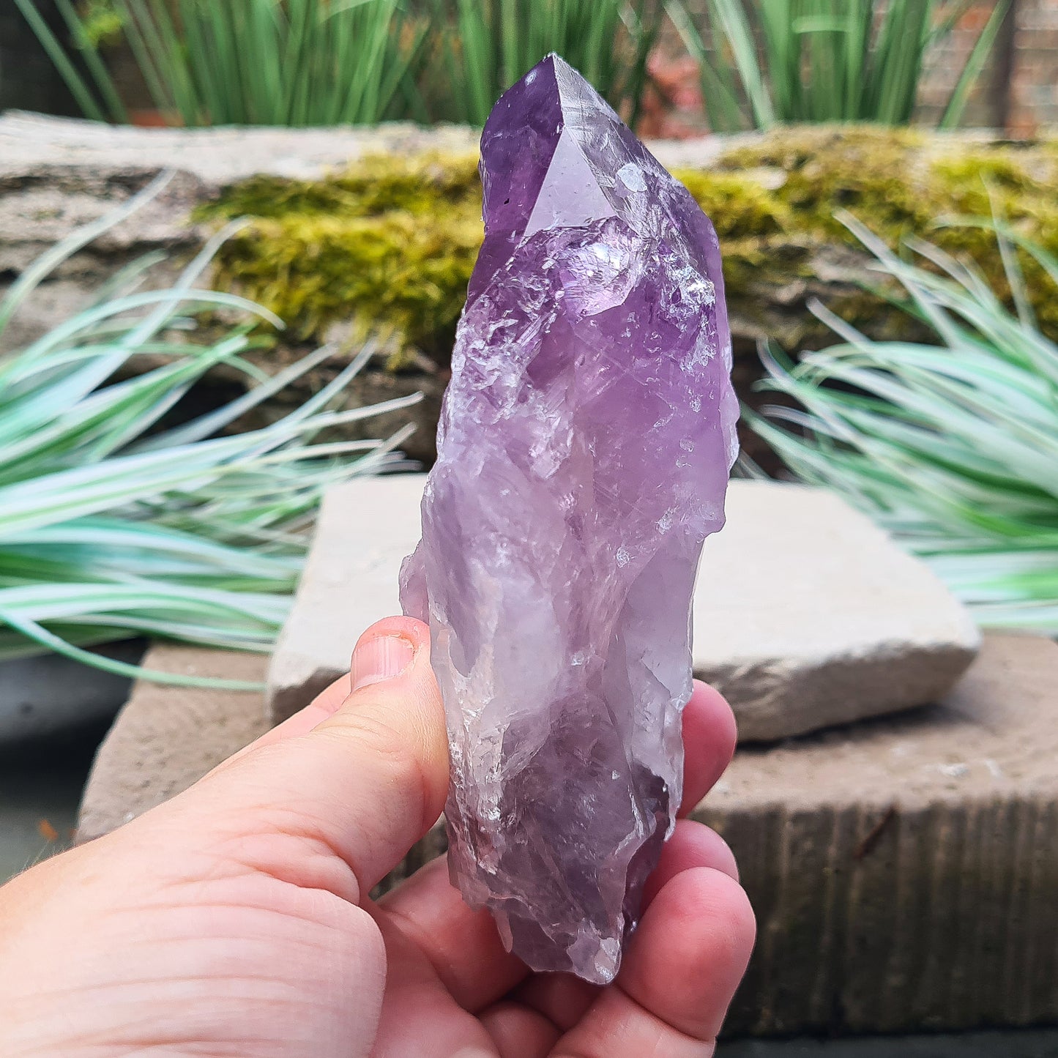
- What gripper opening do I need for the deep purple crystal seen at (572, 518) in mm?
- 53 mm.
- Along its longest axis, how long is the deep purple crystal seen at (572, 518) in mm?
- 162 mm.
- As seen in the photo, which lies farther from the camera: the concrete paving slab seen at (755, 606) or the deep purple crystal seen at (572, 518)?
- The concrete paving slab.
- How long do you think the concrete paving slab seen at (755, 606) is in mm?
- 185 mm.
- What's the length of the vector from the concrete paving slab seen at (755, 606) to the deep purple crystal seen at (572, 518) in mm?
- 152 mm.
